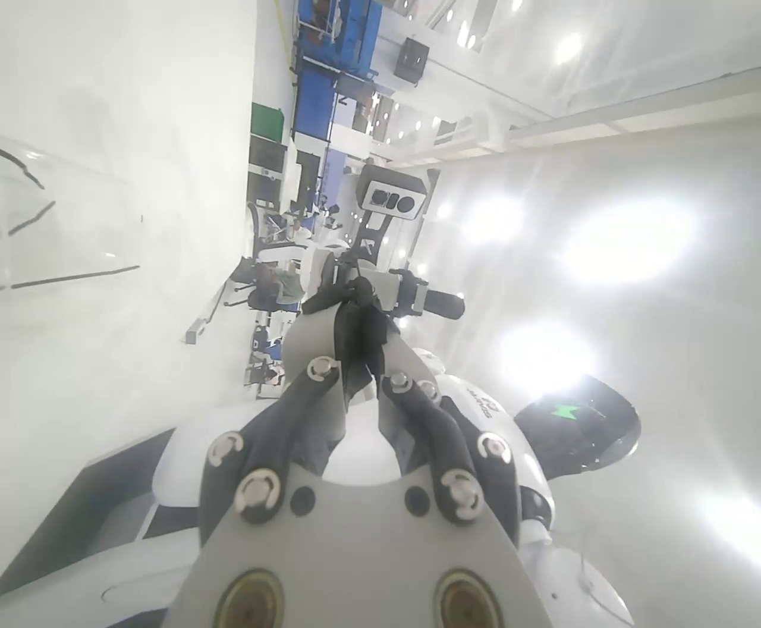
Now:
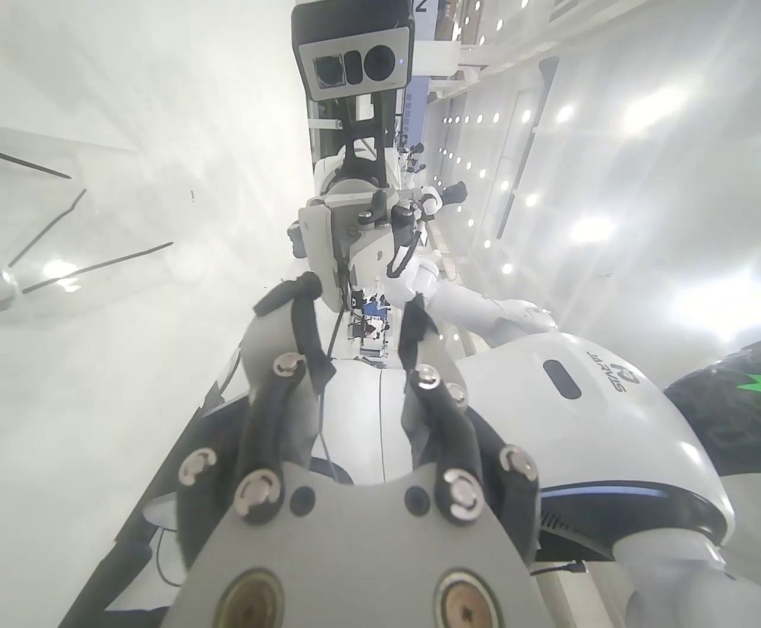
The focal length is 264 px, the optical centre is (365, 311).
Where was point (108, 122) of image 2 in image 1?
[90, 145]
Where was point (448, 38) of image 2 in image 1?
[363, 131]
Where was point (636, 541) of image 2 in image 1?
hidden
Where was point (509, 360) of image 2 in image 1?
hidden
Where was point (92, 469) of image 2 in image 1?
out of view
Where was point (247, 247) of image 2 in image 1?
[180, 276]
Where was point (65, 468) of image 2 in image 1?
out of view
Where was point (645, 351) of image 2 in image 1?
[499, 396]
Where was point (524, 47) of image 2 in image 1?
[418, 156]
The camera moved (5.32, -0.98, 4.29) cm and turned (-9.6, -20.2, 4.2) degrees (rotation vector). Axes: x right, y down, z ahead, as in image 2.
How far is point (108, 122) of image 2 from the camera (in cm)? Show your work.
In image 1: (90, 145)
Lens distortion: small
Without the rotation = (90, 145) rotated by (9.6, 20.2, -4.2) degrees = (210, 145)
Disparity in x = 210 - 108 = 102 px
Pixels from centre = 210 - 365 = -155 px
Depth = (focal length · move right - pixels from centre · move ahead) / disparity = (264 · 5.32 - (-155) · 4.29) / 102 = (1404.48 - (-664.95)) / 102 = 2069.43 / 102 = 20.3 cm
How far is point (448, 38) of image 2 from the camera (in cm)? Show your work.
In image 1: (363, 131)
Lens distortion: small
Without the rotation = (363, 131) rotated by (9.6, 20.2, -4.2) degrees = (449, 40)
Disparity in y = 40 - 38 = 2 px, too small to triangulate
Estimated depth ≈ 470.6 cm
